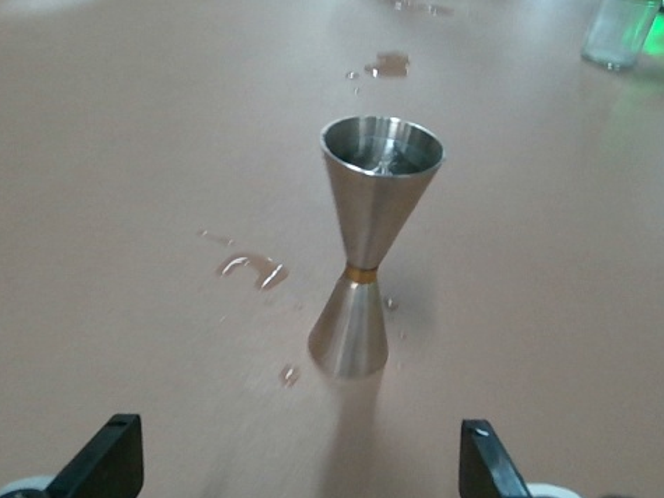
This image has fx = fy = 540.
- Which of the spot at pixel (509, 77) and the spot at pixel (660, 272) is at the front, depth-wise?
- the spot at pixel (660, 272)
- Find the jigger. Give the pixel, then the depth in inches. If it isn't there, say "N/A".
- (373, 251), 9.0in
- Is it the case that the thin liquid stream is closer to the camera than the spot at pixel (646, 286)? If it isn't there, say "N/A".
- N/A
